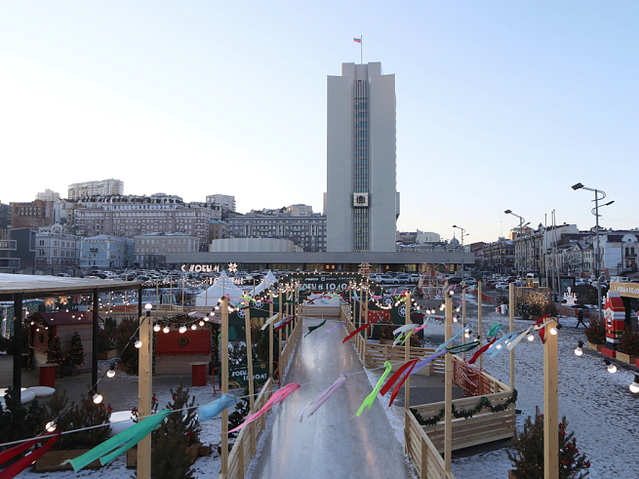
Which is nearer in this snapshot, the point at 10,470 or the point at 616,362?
the point at 10,470

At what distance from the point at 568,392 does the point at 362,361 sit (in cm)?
833

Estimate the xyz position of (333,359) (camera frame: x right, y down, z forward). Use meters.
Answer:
(0.67, 5.72, 20.80)

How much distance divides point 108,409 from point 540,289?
1461 inches

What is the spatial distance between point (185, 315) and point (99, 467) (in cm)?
863

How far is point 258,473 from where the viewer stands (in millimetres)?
9305

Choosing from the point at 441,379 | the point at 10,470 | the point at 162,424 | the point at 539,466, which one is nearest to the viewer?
the point at 10,470

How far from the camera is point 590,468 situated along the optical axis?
369 inches

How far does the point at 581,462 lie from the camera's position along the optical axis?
25.0 ft

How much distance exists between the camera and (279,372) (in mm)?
15674

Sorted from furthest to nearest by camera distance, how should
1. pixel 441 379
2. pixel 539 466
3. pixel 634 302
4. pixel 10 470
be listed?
pixel 634 302
pixel 441 379
pixel 539 466
pixel 10 470

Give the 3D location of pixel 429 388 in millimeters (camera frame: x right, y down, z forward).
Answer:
(3884, 5258, 15229)

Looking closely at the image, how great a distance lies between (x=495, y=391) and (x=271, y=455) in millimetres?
6473

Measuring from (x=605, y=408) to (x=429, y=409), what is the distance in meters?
6.90

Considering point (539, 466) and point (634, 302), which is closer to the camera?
point (539, 466)

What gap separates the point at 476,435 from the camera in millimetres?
10562

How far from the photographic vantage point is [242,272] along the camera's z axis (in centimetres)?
7999

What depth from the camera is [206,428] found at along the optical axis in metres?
11.7

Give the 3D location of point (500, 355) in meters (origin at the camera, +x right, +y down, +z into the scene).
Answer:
(8.78, 5.63, 20.80)

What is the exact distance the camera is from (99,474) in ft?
30.3

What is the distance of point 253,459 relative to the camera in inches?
395

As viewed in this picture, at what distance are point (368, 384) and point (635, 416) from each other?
325 inches
